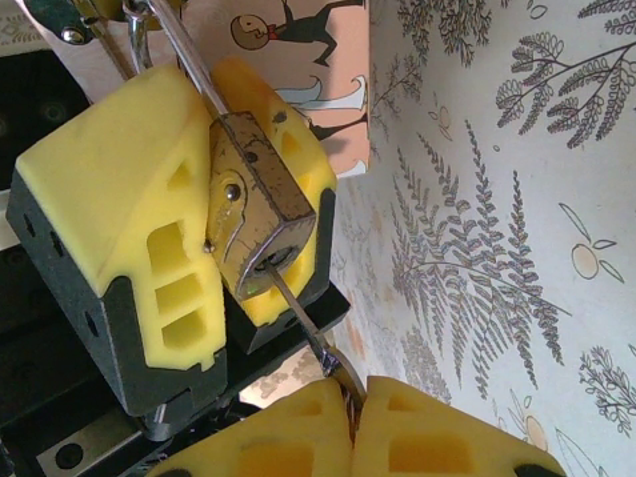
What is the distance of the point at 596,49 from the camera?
0.091 metres

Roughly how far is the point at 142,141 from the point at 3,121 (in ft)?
0.311

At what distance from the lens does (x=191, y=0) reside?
0.412 feet

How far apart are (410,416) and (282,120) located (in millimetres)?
59

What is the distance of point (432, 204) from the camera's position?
0.639ft

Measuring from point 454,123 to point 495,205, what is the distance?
0.105ft

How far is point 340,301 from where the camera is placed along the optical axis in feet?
0.554

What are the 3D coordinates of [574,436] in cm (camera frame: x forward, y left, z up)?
(13.0, -6.5, -5.0)

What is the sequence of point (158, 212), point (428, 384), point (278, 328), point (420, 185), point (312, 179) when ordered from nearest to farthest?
point (158, 212) → point (312, 179) → point (278, 328) → point (420, 185) → point (428, 384)

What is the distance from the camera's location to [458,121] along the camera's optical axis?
15.7 cm

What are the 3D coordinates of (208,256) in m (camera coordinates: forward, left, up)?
(0.108, 0.022, -0.004)

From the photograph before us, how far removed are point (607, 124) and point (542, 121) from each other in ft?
0.071

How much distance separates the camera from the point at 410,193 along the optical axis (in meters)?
0.220

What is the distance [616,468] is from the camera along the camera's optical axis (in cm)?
11.5

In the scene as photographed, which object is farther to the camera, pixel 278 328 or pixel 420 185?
pixel 420 185

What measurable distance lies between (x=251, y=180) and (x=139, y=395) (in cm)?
5.5

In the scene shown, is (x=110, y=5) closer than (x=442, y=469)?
No

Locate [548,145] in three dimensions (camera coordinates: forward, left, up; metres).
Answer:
(0.112, -0.051, 0.021)

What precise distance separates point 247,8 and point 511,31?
65 mm

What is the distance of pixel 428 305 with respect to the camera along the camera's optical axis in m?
0.229

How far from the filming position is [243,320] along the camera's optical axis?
13.4 centimetres

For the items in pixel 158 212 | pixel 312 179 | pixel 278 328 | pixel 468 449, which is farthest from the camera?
pixel 278 328

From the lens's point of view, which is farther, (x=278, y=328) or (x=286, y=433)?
(x=278, y=328)
